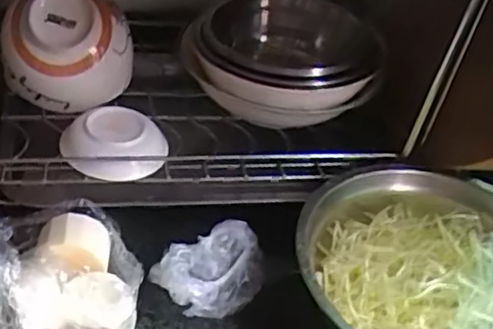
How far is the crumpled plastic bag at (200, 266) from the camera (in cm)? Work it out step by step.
Endpoints: (149, 281), (255, 235)
True size ~ 9.7 cm
Size in the image = sqrt((255 - 149)**2 + (281 - 235)**2) = 116 px
Focal length ~ 620 px
Distance = focal length * true size / size in the image = 620 * 9.7 / 116 = 51.8 cm
